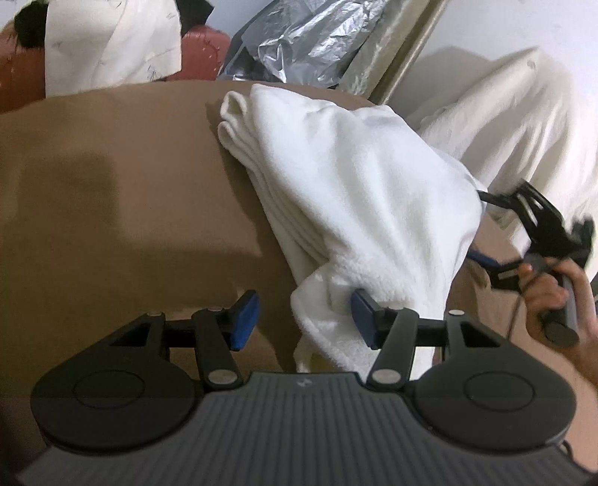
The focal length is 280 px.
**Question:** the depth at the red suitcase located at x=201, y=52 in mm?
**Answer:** 360 millimeters

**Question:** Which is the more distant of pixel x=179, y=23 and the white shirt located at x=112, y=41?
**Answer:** pixel x=179, y=23

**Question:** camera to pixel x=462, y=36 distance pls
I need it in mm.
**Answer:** 846 millimeters

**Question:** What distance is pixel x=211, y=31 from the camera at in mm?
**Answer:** 359 millimeters

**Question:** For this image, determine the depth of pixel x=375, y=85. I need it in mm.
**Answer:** 1024 millimeters

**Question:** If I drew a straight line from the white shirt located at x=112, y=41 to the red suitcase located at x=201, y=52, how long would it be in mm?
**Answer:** 171 millimeters

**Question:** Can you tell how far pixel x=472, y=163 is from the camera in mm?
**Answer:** 758 millimeters

